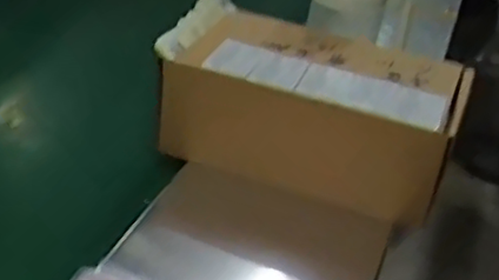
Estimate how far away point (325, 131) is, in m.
0.802
